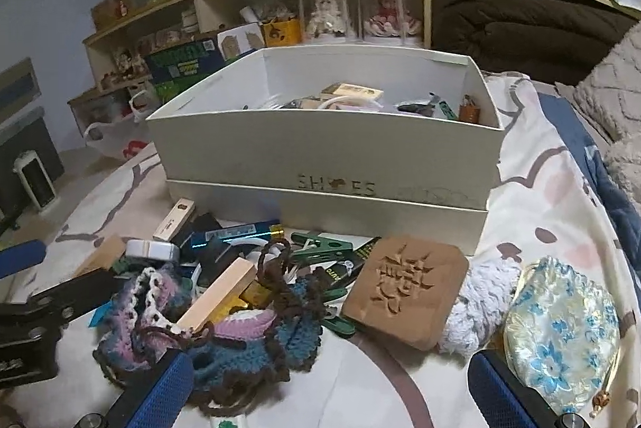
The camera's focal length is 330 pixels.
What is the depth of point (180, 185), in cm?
29.6
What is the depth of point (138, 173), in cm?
39.0
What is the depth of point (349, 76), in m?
0.415
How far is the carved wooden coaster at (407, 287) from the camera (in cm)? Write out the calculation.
Physical size: about 6.2 cm
Edges: (386, 333), (427, 241)
Size in the image = sqrt((427 - 386)^2 + (333 - 241)^2) = 101 px
Depth = focal length * physical size / size in the image = 330 * 6.2 / 101 = 20.3 cm
